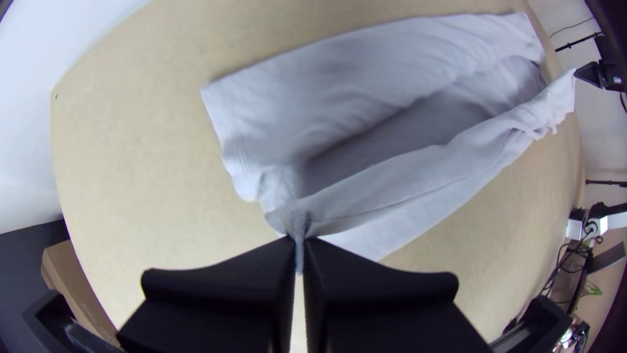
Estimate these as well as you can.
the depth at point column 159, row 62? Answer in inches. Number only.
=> 7.2
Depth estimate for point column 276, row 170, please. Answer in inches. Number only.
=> 7.5
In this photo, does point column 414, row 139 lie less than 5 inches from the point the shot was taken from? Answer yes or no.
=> no
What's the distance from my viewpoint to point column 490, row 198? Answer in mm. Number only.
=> 208
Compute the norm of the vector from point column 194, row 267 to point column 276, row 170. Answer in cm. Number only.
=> 12.4
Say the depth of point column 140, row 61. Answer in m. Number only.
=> 0.181
